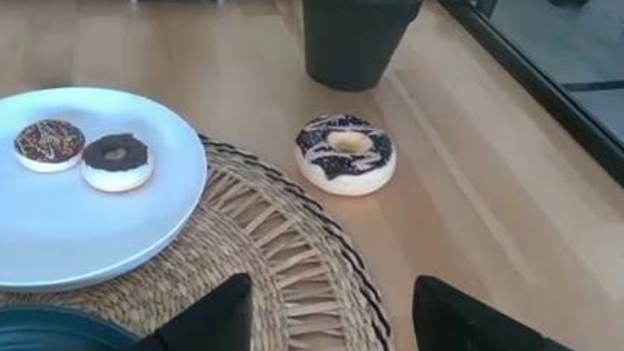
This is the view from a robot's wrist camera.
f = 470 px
Estimate the brown drizzled donut at (114, 153)'s real width, not how big it looks in the image. (in mm)
Answer:
45 millimeters wide.
dist the brown drizzled donut at (114, 153) to the white plate at (15, 227), in mm?
Answer:
It comes to 82 millimeters.
